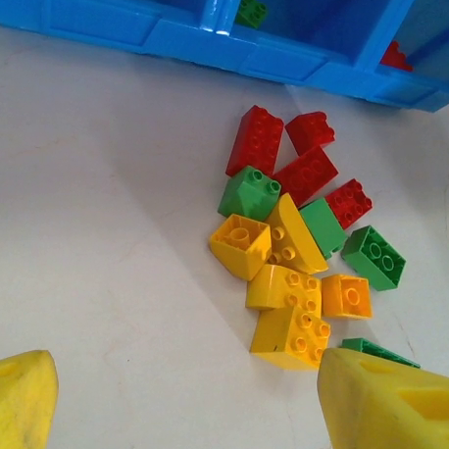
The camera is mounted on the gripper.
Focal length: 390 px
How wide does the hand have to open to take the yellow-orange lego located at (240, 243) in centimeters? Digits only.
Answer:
4.1
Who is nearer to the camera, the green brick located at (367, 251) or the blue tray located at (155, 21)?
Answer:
blue tray
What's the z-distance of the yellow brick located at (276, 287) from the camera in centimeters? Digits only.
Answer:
27.3
